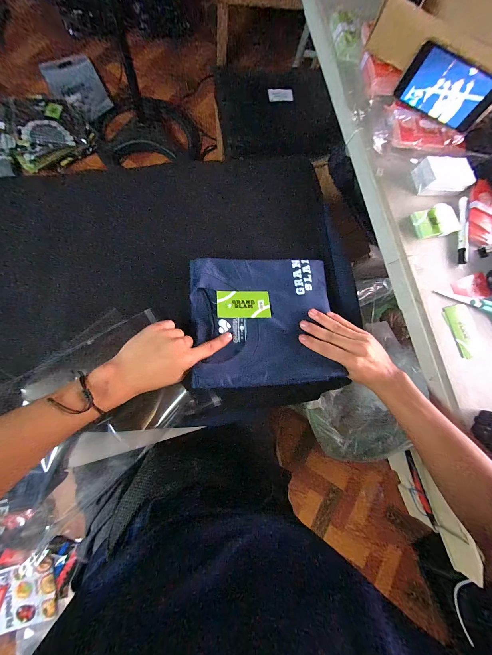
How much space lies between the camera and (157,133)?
1.178m

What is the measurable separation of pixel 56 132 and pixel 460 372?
5.171ft

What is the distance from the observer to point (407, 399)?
375 millimetres

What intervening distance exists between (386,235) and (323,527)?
1136 millimetres

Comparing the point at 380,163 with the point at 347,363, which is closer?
the point at 347,363

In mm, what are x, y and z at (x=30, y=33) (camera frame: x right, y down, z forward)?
(-1062, -1452, 1183)

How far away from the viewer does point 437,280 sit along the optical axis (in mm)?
436

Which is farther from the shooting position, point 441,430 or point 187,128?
point 187,128

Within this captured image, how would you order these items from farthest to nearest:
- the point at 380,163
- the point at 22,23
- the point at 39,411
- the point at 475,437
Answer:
1. the point at 22,23
2. the point at 380,163
3. the point at 475,437
4. the point at 39,411

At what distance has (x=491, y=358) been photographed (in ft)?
1.375

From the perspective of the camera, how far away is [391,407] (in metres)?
0.389

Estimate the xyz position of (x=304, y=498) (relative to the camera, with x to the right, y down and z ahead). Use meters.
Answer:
(0.252, 0.731, 1.025)

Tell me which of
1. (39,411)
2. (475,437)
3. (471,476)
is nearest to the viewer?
(39,411)

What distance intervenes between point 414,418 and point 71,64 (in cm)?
204.2

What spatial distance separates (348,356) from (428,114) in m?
0.504

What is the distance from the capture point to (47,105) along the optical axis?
3.405 ft

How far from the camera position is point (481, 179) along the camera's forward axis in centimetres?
48.9

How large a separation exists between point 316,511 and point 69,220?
180.5 centimetres

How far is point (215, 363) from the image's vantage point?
36.2 centimetres

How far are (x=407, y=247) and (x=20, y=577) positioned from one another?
1.474m

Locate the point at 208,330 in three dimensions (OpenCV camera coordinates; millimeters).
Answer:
(-62, 6, 392)

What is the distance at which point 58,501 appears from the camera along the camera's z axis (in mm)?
880

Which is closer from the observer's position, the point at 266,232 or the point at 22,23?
the point at 266,232
